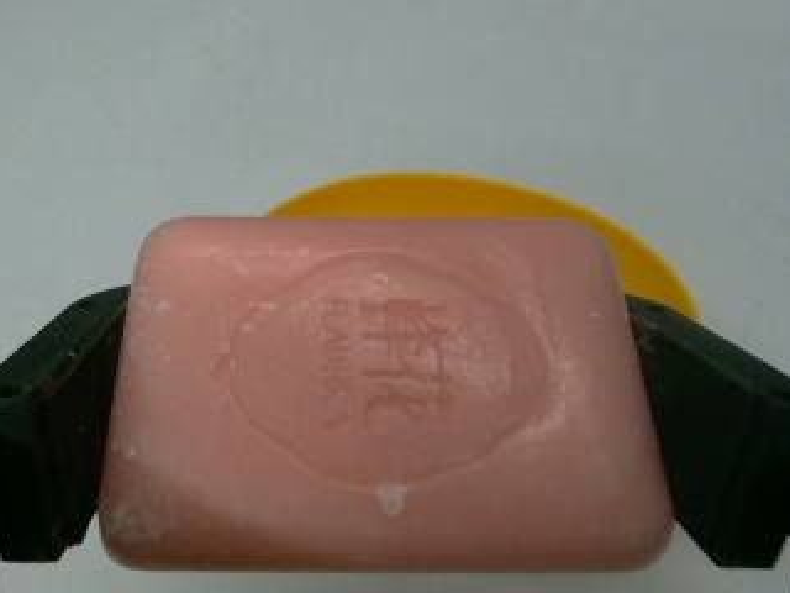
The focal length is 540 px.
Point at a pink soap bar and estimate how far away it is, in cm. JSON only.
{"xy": [381, 408], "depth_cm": 7.2}
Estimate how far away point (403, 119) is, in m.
0.27
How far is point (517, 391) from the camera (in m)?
0.07
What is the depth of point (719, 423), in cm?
6.7
